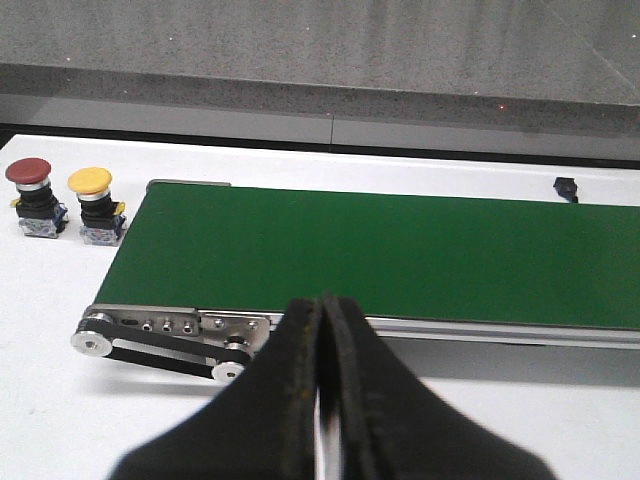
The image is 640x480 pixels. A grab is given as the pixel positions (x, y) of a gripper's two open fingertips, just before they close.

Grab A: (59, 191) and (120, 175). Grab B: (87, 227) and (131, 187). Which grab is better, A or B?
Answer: B

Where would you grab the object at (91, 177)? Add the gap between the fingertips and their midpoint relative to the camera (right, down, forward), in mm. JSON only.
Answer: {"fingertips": [[63, 211], [128, 195]], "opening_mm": 60, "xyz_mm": [-219, -14, 483]}

